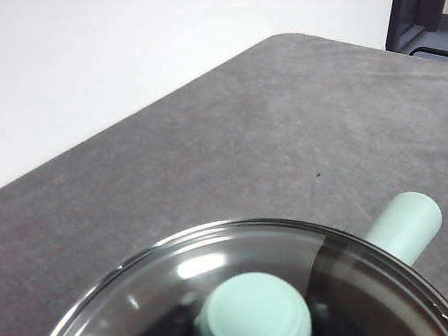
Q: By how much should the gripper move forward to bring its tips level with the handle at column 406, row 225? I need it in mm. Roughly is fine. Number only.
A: 100
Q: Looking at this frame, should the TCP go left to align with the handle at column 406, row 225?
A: no
